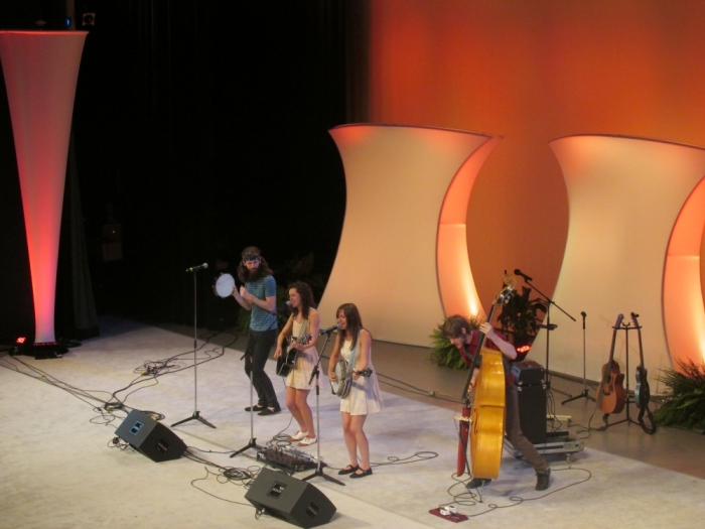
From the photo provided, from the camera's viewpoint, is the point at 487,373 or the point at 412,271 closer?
the point at 487,373

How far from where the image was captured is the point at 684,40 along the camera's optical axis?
20798 mm

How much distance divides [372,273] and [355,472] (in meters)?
9.64

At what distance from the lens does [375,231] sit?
2365 cm

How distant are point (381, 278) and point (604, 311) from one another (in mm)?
4906

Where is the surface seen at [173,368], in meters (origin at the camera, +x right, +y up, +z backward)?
(-1.98, -1.15, -21.25)

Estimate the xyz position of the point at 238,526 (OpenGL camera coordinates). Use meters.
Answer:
(-0.74, -1.70, -12.46)

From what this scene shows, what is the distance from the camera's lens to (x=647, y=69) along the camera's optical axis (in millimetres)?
21546

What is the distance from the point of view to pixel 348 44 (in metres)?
28.0

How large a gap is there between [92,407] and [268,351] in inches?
84.0

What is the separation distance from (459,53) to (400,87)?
166cm

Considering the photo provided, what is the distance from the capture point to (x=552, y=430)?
1539 centimetres

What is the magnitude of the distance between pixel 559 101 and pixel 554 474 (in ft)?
32.2

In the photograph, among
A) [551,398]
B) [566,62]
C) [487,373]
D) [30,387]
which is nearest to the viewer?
[487,373]

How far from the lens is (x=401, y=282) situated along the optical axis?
23.4 metres

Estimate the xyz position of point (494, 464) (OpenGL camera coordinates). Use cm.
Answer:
(95, -134, -1290)

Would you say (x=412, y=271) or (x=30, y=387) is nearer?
(x=30, y=387)

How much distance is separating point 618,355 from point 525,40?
6.24 meters

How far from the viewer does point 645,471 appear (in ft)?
47.5

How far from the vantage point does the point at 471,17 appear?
25101 millimetres

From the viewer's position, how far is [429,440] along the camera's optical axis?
52.2 ft

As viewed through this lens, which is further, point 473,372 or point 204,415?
point 204,415

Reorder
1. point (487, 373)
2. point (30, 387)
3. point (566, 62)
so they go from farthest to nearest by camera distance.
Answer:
point (566, 62) → point (30, 387) → point (487, 373)
